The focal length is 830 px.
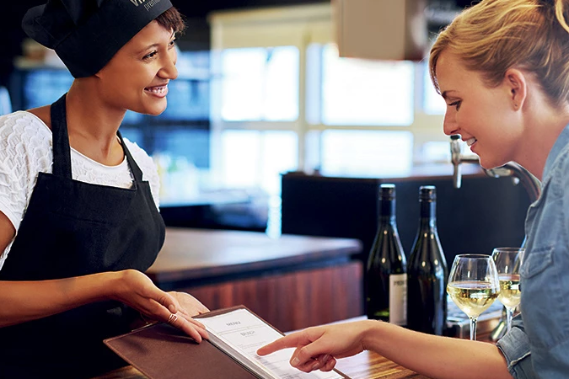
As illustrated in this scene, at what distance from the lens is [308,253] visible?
317 centimetres

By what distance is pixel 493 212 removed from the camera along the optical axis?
3.33 m

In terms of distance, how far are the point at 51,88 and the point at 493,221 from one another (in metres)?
5.33

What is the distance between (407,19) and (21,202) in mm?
3073

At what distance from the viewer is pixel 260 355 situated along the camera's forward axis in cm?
150

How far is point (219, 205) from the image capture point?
6.62m

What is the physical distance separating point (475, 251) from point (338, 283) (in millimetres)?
563

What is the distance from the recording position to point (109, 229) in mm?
1795

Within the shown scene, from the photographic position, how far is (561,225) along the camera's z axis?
1187 millimetres

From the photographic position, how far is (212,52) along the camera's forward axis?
8.76 m

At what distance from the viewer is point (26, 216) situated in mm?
1671

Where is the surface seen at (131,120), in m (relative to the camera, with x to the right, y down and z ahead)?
(-1.52, -0.69, 8.21)

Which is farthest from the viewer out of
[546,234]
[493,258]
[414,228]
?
[414,228]

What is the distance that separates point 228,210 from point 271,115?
6.10 feet

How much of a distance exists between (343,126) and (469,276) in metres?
6.10

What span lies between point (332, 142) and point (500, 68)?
21.3ft

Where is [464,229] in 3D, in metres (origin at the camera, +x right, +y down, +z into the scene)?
(0.70, 0.16, 3.21)

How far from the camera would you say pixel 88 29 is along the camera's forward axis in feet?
5.61

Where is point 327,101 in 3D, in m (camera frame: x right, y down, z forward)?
(0.41, -0.84, 7.85)

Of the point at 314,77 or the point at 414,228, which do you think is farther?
the point at 314,77

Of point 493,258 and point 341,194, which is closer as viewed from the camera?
point 493,258

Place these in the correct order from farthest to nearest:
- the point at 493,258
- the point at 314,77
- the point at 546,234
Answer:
the point at 314,77
the point at 493,258
the point at 546,234

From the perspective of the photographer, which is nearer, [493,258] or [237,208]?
[493,258]
